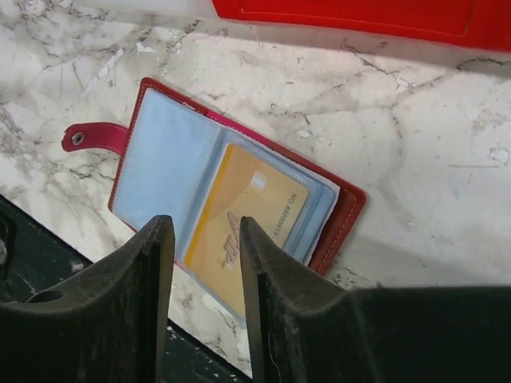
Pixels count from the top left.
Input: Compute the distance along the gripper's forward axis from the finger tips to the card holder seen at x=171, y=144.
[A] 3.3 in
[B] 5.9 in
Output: A
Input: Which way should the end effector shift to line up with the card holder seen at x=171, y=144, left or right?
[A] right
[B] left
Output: B
